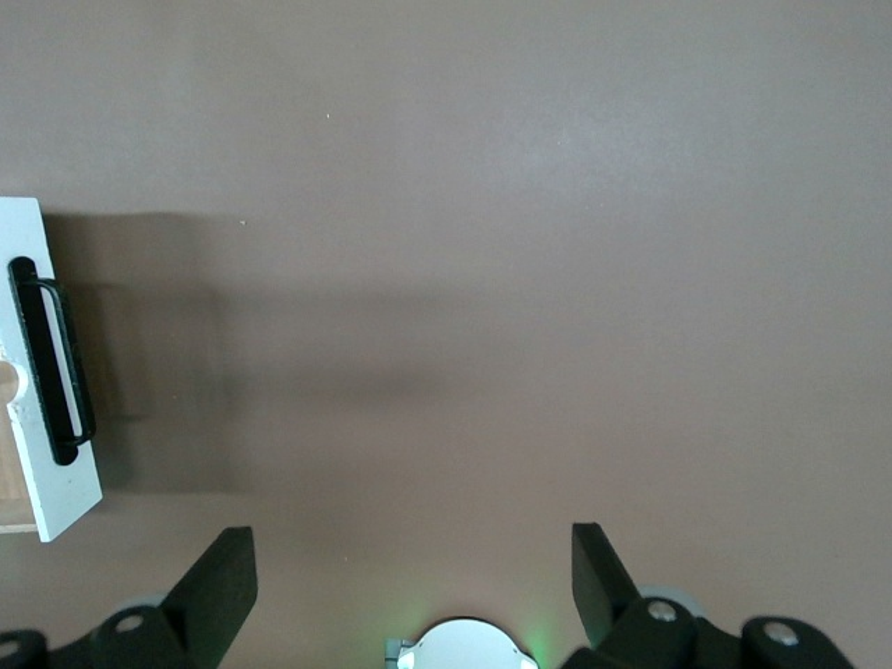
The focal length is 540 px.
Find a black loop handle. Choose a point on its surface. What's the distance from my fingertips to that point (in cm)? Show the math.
Where the fingertips would meet: at (413, 533), depth: about 16.4 cm
Black loop handle: at (29, 285), depth: about 48.4 cm
Ahead = object depth - fingertip depth = 48.4 - 16.4 = 32.0 cm
Right of the fingertips: about -36.9 cm
Down from the fingertips: about -10.7 cm
Total distance = sqrt(ahead^2 + right^2 + down^2) = sqrt(32.0^2 + (-36.9)^2 + (-10.7)^2) = 50.0 cm
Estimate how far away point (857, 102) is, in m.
0.543
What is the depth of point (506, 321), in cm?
62.0
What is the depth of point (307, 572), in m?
0.715
